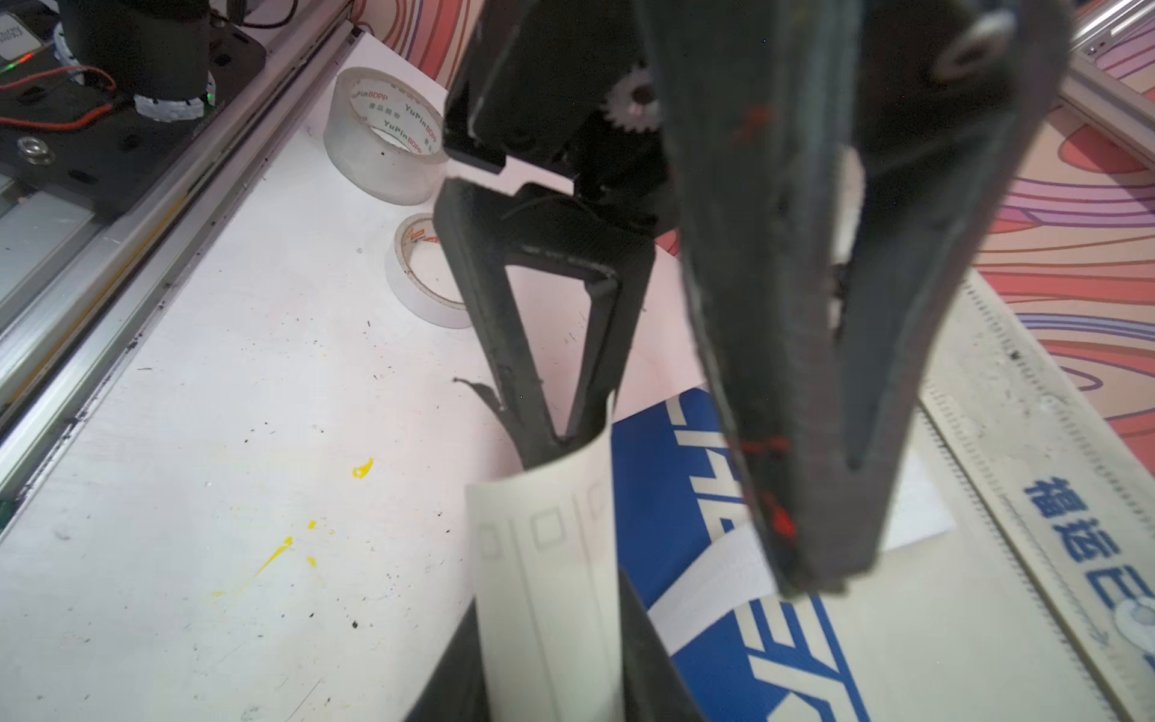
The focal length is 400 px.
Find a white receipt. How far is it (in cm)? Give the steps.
Pixel: (575, 655)
Endpoints: (473, 580), (616, 573)
Size in pixels = √((616 - 473)² + (580 - 573)²) = 143 px
Physical size ≈ 2.6 cm
Distance = focal length × physical size / size in pixels = 400 × 2.6 / 143 = 7.3 cm
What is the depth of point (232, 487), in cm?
20.6
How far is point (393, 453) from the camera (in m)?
0.261
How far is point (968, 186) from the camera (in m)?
0.056
